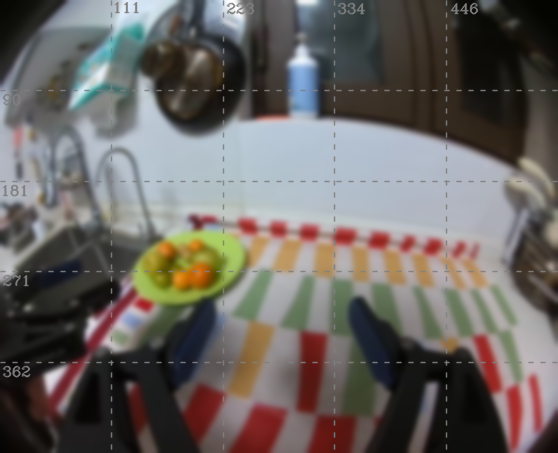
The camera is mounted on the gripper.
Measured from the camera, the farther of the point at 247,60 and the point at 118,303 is the point at 247,60.
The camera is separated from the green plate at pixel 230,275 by 0.34 m.
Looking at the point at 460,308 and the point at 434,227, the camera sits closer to the point at 460,308.
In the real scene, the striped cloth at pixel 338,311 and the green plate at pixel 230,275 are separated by 0.18 m, point to point.
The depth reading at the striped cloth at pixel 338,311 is 0.30 m.
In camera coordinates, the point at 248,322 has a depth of 0.28 m.
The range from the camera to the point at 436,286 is 0.32 m.
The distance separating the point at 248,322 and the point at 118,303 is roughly 0.24 m.
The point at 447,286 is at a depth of 0.32 m.
